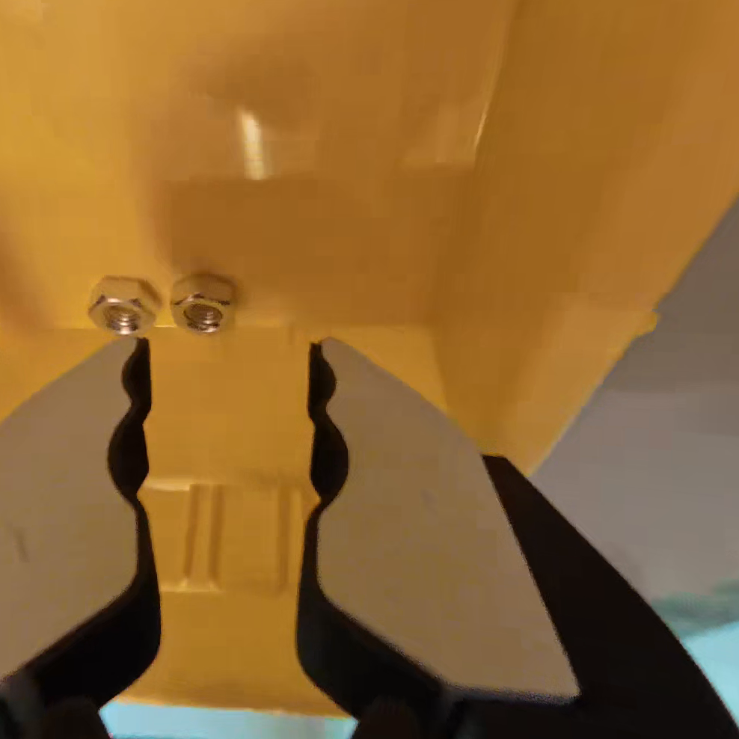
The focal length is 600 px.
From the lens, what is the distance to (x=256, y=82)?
4.62 inches

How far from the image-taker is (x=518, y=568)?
8.0cm

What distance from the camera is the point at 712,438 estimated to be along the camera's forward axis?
0.254 metres

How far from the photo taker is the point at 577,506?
0.990ft

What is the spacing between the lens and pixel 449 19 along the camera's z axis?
4.51 inches

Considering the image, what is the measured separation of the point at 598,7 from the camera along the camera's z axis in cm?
9.3

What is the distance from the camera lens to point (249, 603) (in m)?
0.136

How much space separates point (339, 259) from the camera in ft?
0.515

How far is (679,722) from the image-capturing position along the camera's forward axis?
6.6 centimetres
